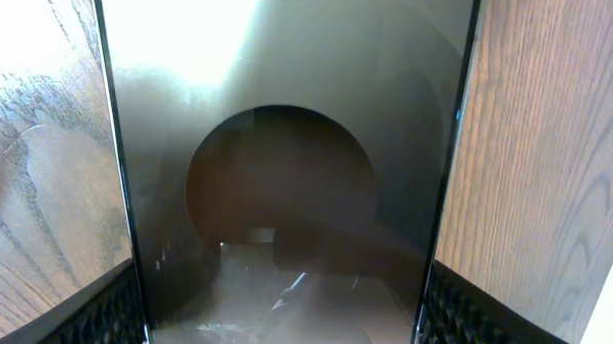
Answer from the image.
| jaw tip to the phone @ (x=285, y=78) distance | 5.7 cm |
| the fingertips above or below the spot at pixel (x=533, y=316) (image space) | above |
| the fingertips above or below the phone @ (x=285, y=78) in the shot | below |
